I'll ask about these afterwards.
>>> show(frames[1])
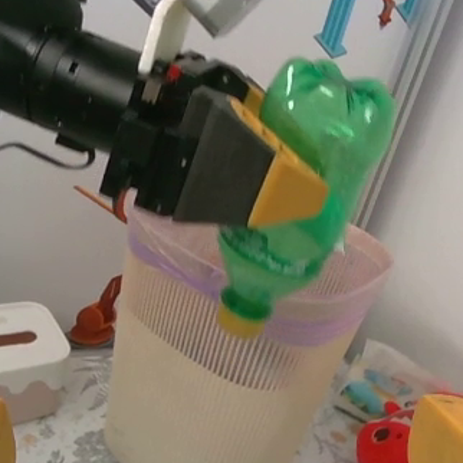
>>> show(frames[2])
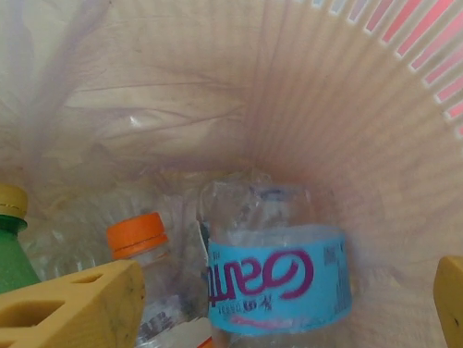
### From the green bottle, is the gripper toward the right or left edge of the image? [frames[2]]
Right

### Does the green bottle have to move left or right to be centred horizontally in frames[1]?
Left

